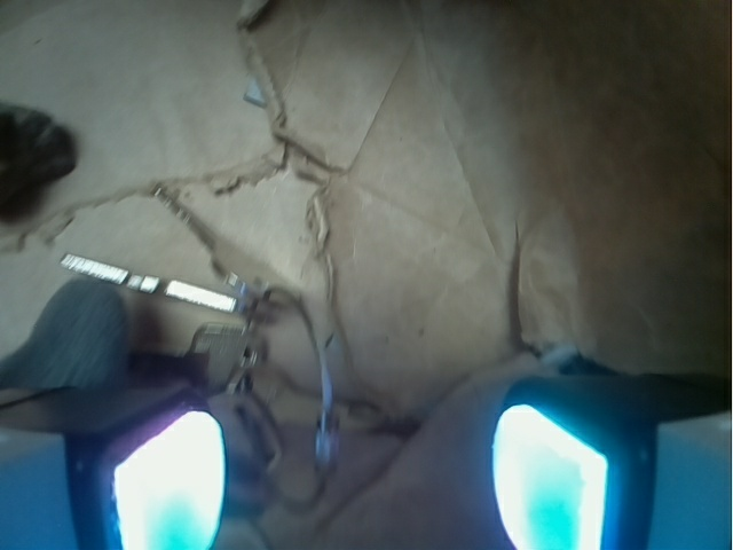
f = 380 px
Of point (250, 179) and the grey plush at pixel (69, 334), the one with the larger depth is point (250, 179).
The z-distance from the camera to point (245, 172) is 4.3 in.
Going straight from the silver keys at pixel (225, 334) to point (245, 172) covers 1.9 in.
